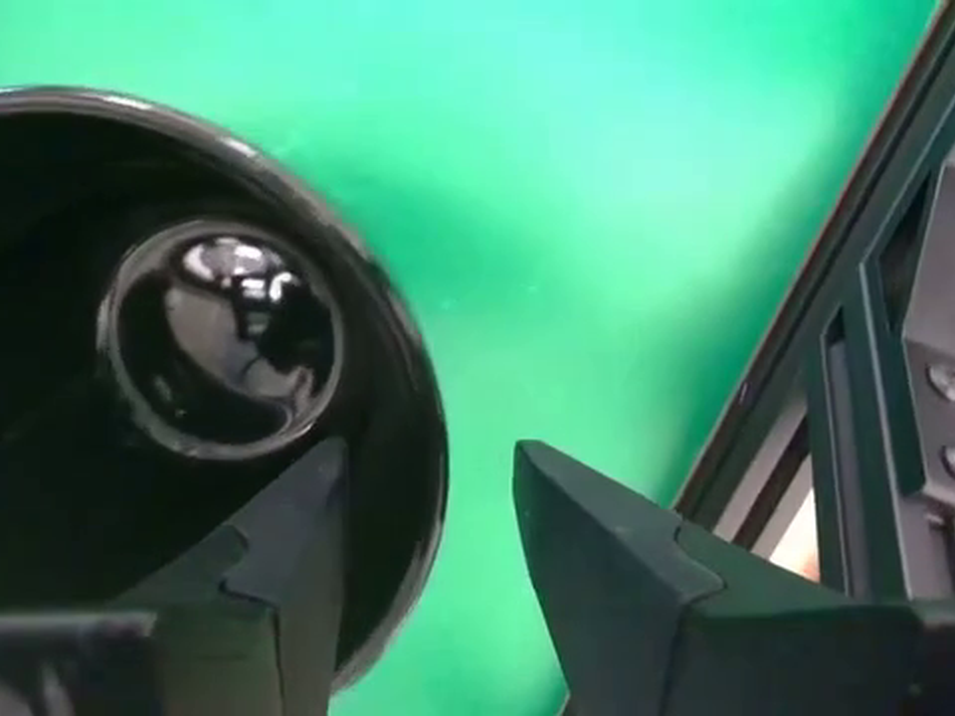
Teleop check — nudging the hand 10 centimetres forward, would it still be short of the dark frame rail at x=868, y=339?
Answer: no
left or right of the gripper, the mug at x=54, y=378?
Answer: left
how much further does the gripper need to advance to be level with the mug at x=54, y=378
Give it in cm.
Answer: roughly 5.0 centimetres
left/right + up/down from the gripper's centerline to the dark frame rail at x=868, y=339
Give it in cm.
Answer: 10.2 centimetres right and 0.7 centimetres up
